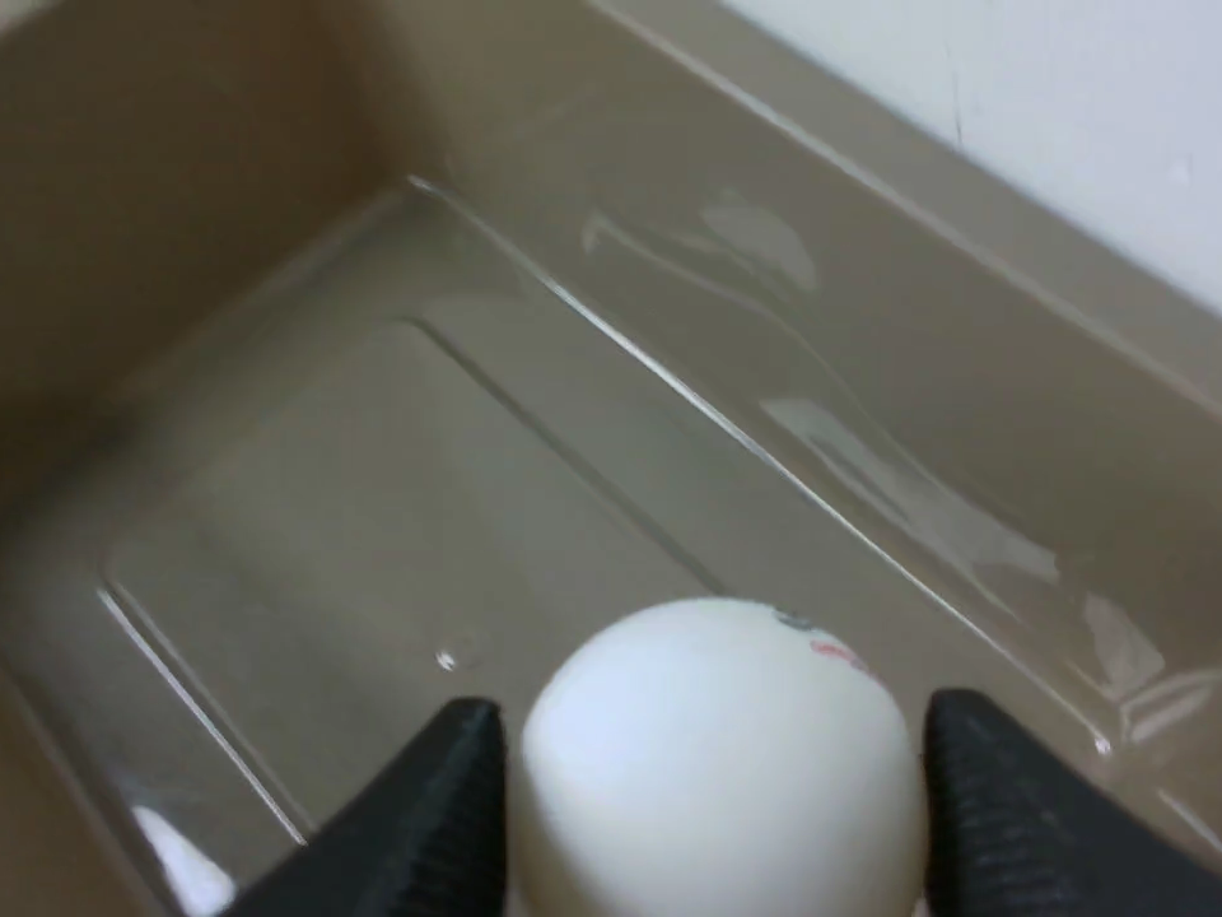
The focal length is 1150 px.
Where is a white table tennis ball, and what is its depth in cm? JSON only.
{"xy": [717, 800], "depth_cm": 9.5}
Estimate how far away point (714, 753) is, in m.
0.097
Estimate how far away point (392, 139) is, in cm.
31.8
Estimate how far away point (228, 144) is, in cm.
28.9
